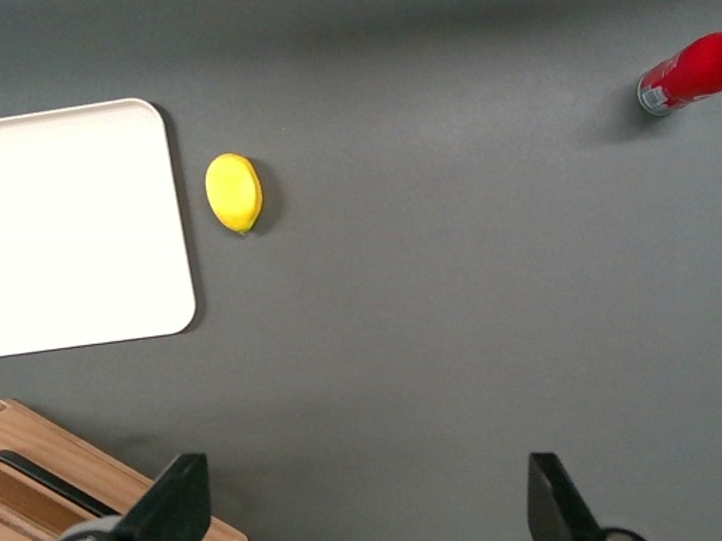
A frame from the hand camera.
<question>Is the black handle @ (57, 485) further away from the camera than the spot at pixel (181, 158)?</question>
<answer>No</answer>
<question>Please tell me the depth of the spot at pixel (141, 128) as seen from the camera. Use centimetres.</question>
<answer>63.2 cm</answer>
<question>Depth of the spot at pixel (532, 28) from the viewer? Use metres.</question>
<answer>0.586 m</answer>
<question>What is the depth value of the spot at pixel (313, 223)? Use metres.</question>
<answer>0.628 m</answer>
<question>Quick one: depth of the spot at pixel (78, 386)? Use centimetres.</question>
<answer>67.3 cm</answer>
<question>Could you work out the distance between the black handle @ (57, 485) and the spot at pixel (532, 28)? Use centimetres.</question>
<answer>68.1 cm</answer>
